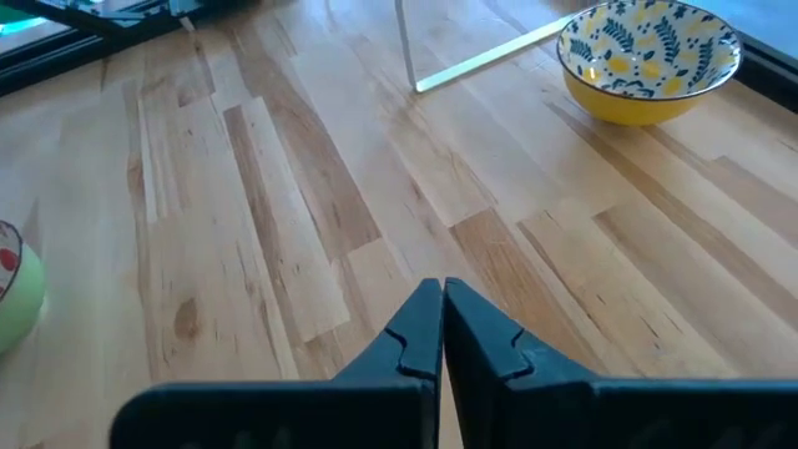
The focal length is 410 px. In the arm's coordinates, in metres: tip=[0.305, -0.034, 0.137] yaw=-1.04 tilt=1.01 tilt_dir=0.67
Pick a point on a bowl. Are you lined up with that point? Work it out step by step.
Bowl: at (650, 54)
Going straight down, the gripper lands at: (481, 412)
Offset right in the picture ≈ 0.168 m
Offset up in the picture ≈ 0.260 m
Picture right, in the arm's axes = (cos(yaw), sin(yaw)) = (cos(-1.04), sin(-1.04)) = (0.506, -0.862)
Picture up, in the arm's axes = (-sin(yaw), cos(yaw)) = (0.862, 0.506)
Move = offset right × picture right + offset up × picture up = 0.168 × (0.506, -0.862) + 0.260 × (0.862, 0.506) = (0.309, -0.013) m
Goal = tip + move = (0.305, -0.034) + (0.309, -0.013) = (0.614, -0.047) m
Distance to move = √(0.309² + (-0.013)²) = 0.309 m
Lined up (within 0.02 m)? 0.309 ≥ 0.02, so no
